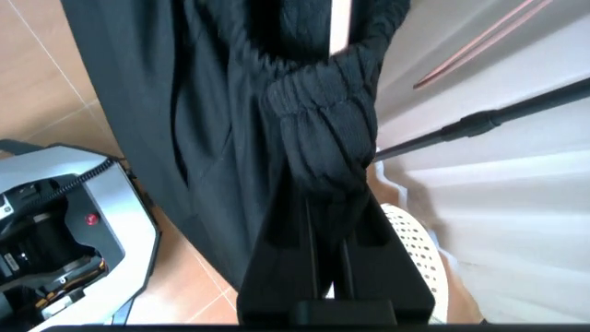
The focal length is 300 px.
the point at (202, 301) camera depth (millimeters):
1066
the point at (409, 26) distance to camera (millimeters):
749
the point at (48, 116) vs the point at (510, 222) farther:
point at (48, 116)
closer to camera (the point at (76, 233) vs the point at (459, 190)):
point at (76, 233)
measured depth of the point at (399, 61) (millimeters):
884
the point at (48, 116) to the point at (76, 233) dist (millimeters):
493
